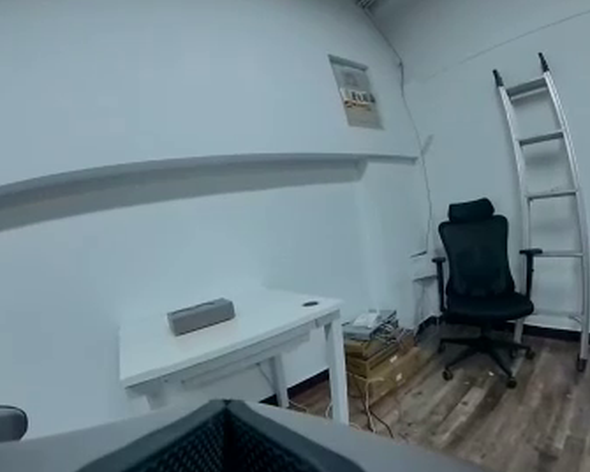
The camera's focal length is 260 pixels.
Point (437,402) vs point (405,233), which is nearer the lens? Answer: point (437,402)
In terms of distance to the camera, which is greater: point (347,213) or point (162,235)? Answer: point (347,213)
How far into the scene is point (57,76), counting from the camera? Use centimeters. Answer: ~84 cm
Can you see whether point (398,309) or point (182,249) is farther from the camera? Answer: point (398,309)
